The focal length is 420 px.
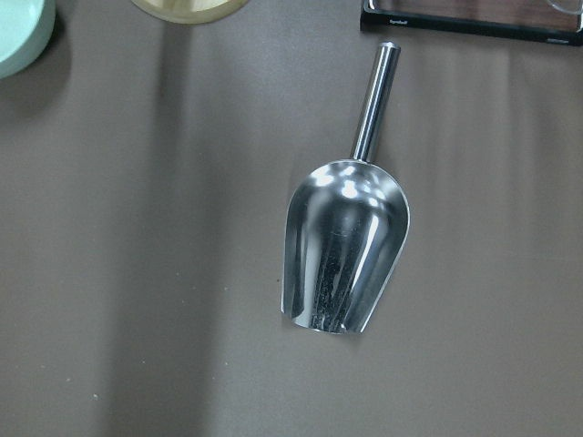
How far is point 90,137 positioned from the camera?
0.369 meters

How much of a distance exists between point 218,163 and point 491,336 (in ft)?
0.933

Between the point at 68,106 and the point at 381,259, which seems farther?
the point at 68,106

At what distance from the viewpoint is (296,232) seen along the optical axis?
0.348m

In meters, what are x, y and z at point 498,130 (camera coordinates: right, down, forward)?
(0.187, -0.078, 0.381)

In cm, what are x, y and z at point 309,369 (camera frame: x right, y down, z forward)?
(1.4, 13.1, 36.3)

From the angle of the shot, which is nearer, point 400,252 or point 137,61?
point 400,252

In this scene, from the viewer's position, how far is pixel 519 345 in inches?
14.57

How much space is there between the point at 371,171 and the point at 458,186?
100 mm

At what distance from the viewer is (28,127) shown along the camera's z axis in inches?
14.47

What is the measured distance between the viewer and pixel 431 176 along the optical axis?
14.83 inches

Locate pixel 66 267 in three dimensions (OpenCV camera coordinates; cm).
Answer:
(-19.4, 4.3, 36.2)

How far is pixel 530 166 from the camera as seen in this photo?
0.380 metres

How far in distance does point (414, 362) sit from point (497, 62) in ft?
0.923

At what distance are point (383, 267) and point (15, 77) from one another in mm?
358

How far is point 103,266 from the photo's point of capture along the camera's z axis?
36.3cm

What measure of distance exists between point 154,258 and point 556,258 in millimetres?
355

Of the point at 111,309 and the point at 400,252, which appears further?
the point at 111,309

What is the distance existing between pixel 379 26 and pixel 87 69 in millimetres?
264

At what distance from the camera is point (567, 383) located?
37.0 centimetres

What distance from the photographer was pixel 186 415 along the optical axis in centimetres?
35.8
